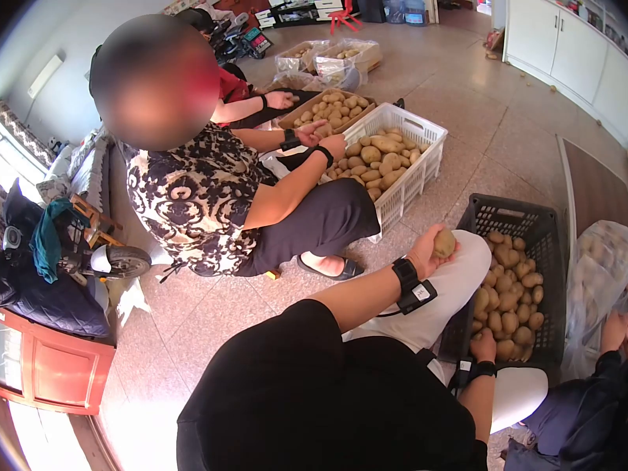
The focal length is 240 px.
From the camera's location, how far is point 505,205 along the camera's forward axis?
0.56 metres

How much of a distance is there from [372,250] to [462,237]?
48.2 centimetres

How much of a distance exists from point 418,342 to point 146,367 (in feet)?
4.51

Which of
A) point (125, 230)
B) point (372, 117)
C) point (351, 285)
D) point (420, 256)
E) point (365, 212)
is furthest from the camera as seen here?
point (125, 230)

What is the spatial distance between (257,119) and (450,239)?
3.393 ft

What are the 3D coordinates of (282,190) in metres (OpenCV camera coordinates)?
(-0.071, -0.102, 0.537)

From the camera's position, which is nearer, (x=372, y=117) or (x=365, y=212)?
(x=365, y=212)

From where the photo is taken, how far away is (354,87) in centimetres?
124.2

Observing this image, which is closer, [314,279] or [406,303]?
[406,303]

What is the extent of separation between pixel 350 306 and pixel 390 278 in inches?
3.45

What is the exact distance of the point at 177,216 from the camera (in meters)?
0.40

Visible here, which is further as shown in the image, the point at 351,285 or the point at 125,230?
the point at 125,230

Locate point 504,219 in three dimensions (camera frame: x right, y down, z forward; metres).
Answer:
(0.641, -0.061, 0.631)

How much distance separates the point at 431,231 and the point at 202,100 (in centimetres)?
54.9

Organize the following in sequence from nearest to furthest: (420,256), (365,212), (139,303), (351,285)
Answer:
(351,285), (420,256), (365,212), (139,303)

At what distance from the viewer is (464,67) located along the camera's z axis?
1.46m

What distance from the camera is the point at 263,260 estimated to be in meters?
0.68

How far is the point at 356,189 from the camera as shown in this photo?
54.9 centimetres

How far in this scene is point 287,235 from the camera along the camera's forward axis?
23.38 inches

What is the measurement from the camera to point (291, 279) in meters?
0.97

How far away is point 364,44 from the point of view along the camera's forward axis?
1.46 meters

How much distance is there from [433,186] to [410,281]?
74.5 centimetres

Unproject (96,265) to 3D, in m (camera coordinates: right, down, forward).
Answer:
(-1.150, 0.148, 0.887)
